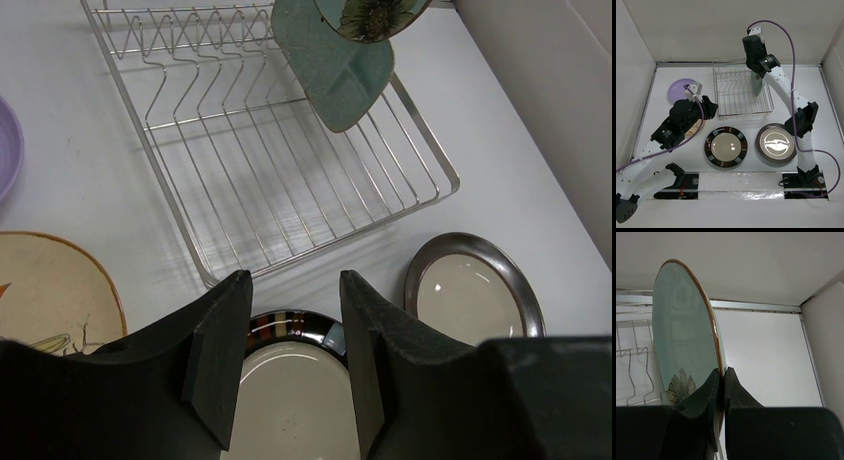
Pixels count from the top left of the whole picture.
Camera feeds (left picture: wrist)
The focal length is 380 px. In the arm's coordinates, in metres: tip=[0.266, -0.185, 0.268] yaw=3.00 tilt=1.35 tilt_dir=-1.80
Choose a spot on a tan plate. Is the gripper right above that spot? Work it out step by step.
Tan plate: at (47, 287)
Going straight down, the gripper lands at: (213, 357)
Gap right in the picture ≈ -0.154 m
Gap up in the picture ≈ 0.052 m
Picture right, in the arm's axes = (cos(yaw), sin(yaw)) = (cos(3.00), sin(3.00)) = (-0.990, 0.141)
Picture up, in the arm's axes = (-sin(yaw), cos(yaw)) = (-0.141, -0.990)
Move = gap right · picture right + gap up · picture up = -0.154 · (-0.990, 0.141) + 0.052 · (-0.141, -0.990) = (0.145, -0.073) m
Target = tip + move = (0.266, -0.185) + (0.145, -0.073) = (0.411, -0.258) m
Distance to move = √(0.145² + (-0.073)²) = 0.162 m
Lined up (within 0.02 m)? 0.162 ≥ 0.02, so no
